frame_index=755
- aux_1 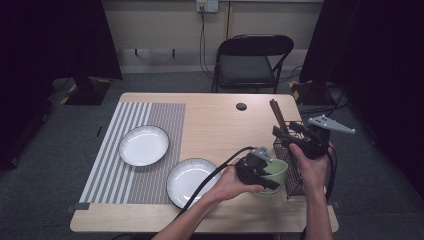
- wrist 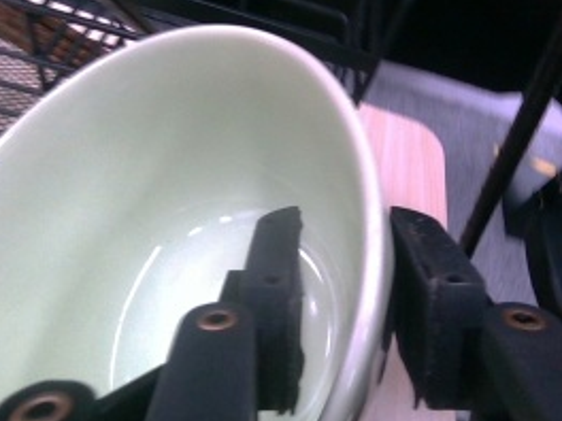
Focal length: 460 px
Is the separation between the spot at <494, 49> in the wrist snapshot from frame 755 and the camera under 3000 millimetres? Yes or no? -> yes
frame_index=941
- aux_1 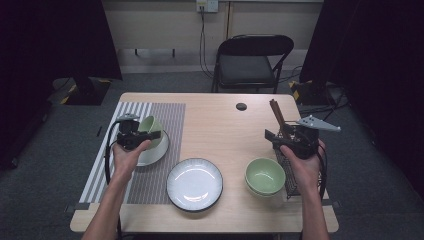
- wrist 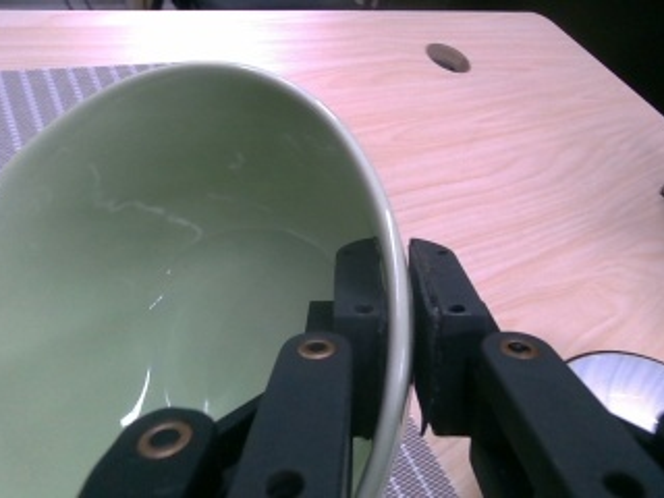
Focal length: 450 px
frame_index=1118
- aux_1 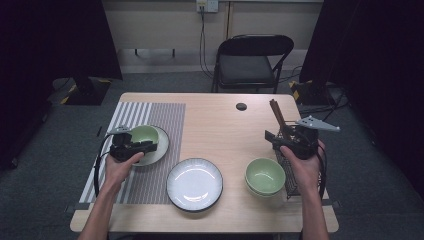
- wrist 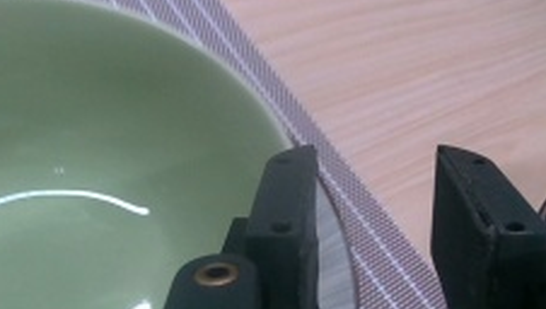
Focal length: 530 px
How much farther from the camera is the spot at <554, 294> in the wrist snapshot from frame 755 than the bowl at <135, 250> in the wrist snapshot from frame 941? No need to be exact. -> 69 millimetres
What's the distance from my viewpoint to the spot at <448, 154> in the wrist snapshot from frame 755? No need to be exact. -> 1317 millimetres
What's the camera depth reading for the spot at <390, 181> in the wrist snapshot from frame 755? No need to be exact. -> 290 millimetres
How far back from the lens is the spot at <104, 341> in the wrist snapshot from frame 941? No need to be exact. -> 145 millimetres
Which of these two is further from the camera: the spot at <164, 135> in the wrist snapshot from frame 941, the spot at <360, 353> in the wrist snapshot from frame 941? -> the spot at <164, 135> in the wrist snapshot from frame 941
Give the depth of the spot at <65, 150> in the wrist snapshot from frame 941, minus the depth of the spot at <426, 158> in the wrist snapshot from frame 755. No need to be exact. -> -180 millimetres
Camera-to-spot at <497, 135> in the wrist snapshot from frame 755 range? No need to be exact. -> 1426 millimetres
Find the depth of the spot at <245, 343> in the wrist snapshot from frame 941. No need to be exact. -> 149 millimetres
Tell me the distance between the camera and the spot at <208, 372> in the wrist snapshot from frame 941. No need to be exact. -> 147 millimetres
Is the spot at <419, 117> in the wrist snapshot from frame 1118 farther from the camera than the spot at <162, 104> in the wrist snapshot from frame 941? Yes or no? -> yes
